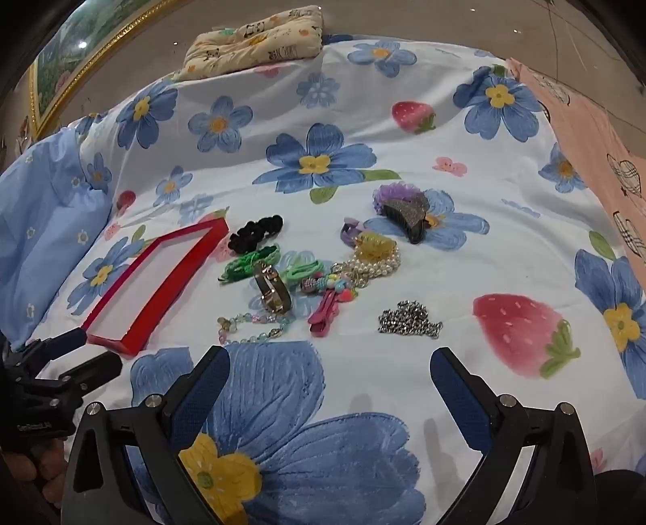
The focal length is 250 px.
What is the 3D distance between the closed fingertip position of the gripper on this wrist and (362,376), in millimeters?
70

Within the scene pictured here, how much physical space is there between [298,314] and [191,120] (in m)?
0.649

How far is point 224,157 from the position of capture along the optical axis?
58.7cm

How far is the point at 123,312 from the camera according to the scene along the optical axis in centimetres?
31.3

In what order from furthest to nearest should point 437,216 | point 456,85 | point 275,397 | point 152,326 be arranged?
1. point 456,85
2. point 437,216
3. point 152,326
4. point 275,397

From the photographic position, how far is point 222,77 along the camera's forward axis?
0.470m

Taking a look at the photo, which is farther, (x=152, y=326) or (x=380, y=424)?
(x=152, y=326)

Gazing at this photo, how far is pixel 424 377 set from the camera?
17.3cm

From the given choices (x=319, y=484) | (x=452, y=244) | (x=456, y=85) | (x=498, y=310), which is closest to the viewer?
(x=319, y=484)

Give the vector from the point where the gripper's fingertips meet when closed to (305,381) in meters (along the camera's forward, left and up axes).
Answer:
(0.048, 0.019, -0.043)

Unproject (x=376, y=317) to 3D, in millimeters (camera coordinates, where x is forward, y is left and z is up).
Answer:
(243, -48, -40)

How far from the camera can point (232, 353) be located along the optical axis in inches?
7.66

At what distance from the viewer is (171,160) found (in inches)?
22.62

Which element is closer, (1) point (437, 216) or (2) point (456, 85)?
(1) point (437, 216)

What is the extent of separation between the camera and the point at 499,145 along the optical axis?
44.4cm

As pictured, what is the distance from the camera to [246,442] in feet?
0.474

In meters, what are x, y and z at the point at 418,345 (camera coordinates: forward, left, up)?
(0.202, -0.079, -0.060)

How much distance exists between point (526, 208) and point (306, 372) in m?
0.526

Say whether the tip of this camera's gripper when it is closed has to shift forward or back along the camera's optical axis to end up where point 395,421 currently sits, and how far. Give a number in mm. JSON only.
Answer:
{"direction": "forward", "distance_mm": 20}

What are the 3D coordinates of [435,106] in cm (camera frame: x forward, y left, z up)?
(50.8, -28.7, 45.8)

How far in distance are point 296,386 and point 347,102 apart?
0.659m

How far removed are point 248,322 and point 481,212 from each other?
1.435 feet

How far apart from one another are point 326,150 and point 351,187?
0.563ft

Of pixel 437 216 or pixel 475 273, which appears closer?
pixel 475 273

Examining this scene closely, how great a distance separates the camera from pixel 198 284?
13.16 inches

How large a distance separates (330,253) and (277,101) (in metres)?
0.492

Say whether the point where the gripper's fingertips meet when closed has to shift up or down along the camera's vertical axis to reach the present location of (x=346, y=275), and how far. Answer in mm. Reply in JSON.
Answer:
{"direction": "up", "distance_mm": 39}
